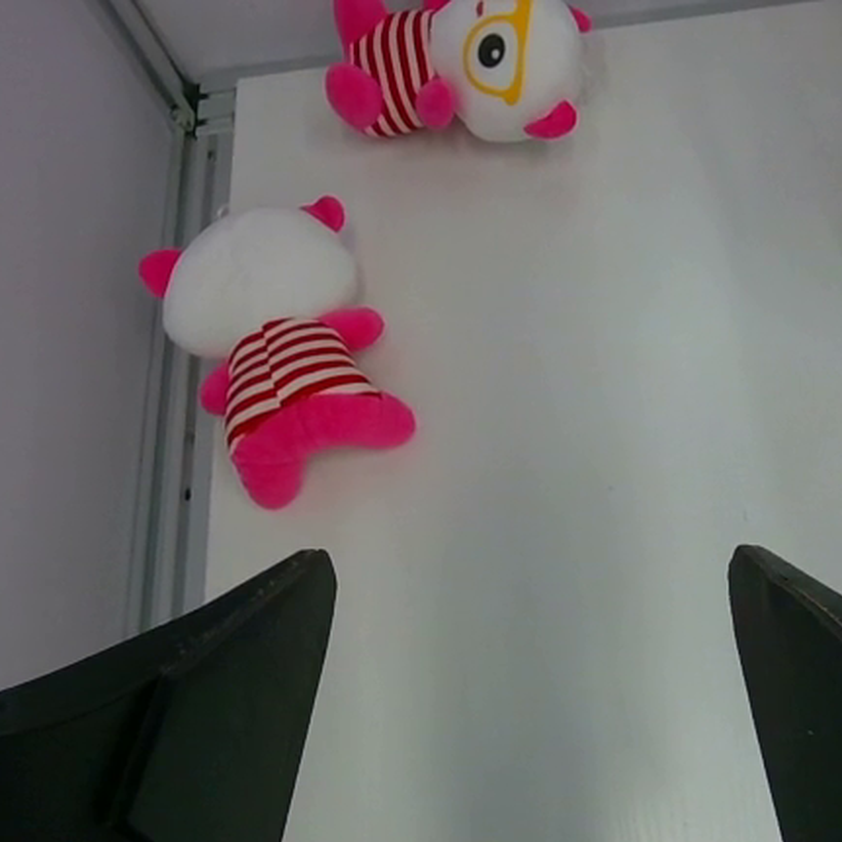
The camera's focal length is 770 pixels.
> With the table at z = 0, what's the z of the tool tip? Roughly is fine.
13 in
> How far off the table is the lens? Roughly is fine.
18 in
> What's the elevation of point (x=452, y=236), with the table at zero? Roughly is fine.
0 in
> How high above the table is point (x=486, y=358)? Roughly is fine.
0 in
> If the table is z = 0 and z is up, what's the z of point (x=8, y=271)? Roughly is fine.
4 in
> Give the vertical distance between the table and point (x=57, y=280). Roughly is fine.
3 in
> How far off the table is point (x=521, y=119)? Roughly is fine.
2 in
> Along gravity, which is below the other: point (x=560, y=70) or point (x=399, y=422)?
point (x=399, y=422)
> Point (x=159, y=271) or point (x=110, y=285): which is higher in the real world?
point (x=159, y=271)
